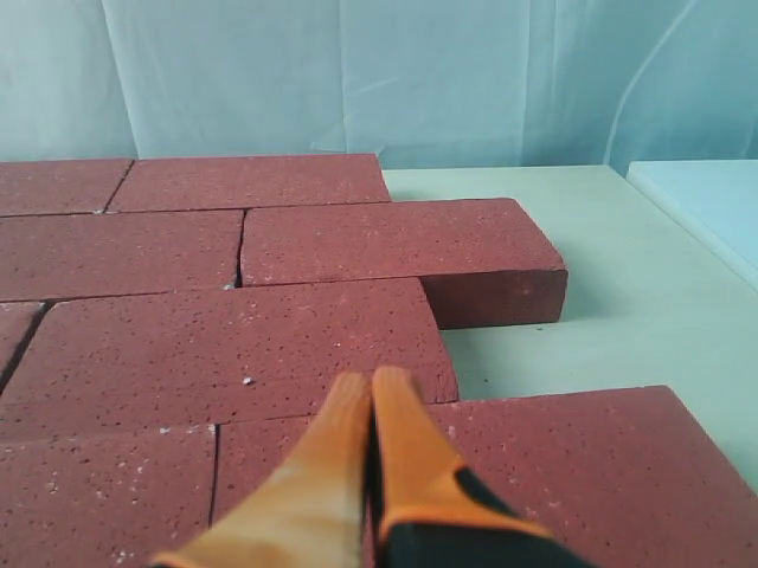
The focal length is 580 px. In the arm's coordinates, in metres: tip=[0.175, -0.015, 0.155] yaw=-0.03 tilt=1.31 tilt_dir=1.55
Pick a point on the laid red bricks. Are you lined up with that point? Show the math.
Laid red bricks: at (237, 342)
Where the gripper would land, going straight down: below the image
Offset right in the image: about -0.081 m
Offset up in the image: about 0.172 m
Image right, in the arm's axes = (cos(yaw), sin(yaw)) = (cos(-0.03), sin(-0.03)) = (1.000, -0.030)
Image up, in the arm's axes = (-sin(yaw), cos(yaw)) = (0.030, 1.000)
Move = offset right * image right + offset up * image up = -0.081 * (1.000, -0.030) + 0.172 * (0.030, 1.000) = (-0.076, 0.174) m
New position = tip + move = (0.175, -0.015) + (-0.076, 0.174) = (0.099, 0.159) m
Length of the move = sqrt((-0.076)^2 + 0.174^2) = 0.190 m
Lined up (within 0.02 m)? 0.190 >= 0.02, so no
